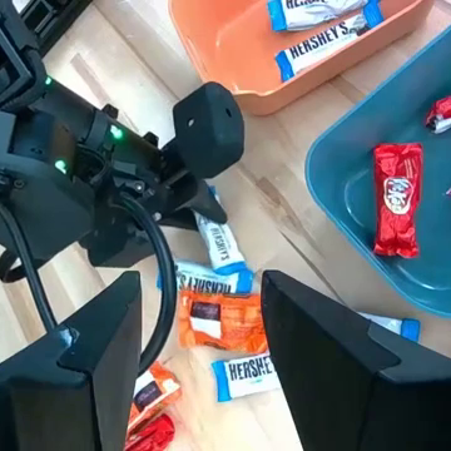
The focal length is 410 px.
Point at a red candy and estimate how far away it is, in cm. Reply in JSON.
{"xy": [396, 157], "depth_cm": 31.1}
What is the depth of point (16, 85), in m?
0.222
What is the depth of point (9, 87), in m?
0.225
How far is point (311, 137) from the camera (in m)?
0.363
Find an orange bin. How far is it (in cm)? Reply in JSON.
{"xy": [229, 38], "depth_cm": 41.4}
